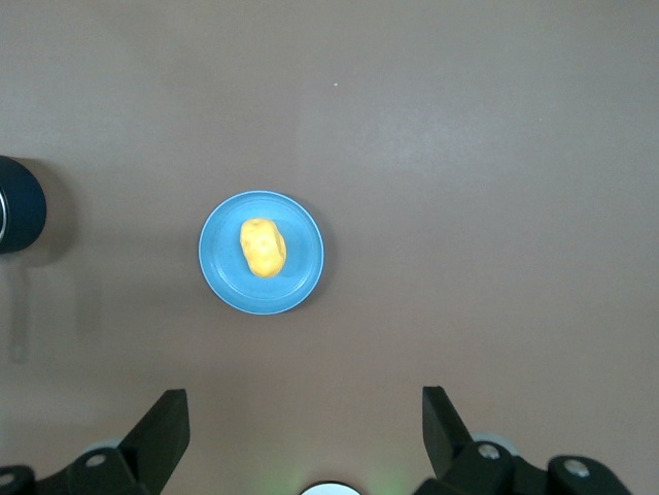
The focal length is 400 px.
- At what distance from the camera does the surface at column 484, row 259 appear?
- The depth is 0.637 m.
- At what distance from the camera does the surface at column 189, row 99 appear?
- The depth is 0.614 m.
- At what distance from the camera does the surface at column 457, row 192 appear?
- The depth is 0.622 m.
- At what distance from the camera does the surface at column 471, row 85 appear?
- The depth is 0.596 m.
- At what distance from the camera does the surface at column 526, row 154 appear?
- The depth is 0.609 m.
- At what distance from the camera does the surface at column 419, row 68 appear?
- The depth is 0.595 m.
